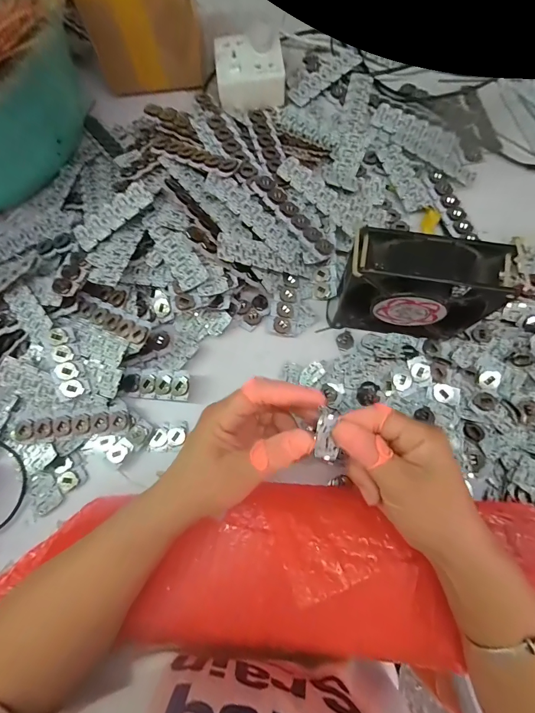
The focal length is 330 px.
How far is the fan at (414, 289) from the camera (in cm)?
29.3
